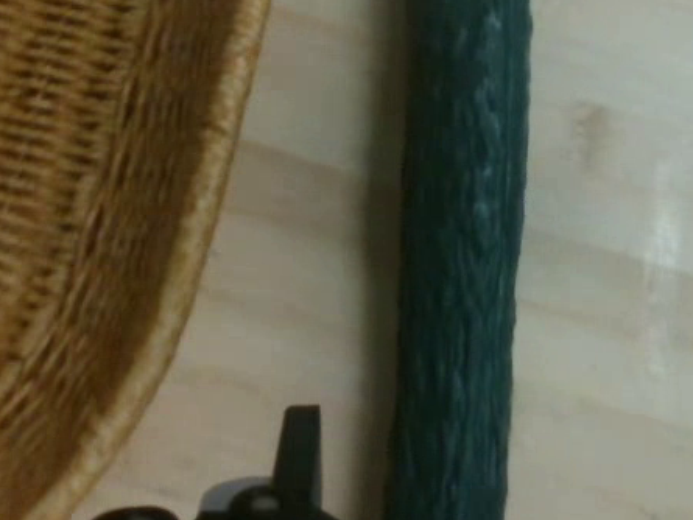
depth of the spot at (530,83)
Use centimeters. 32.1 cm
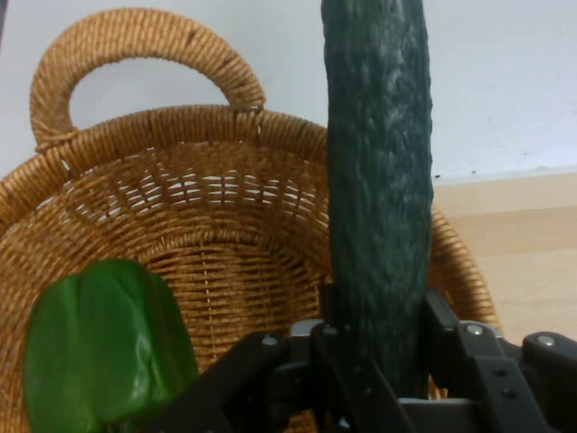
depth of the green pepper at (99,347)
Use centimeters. 23.7 cm
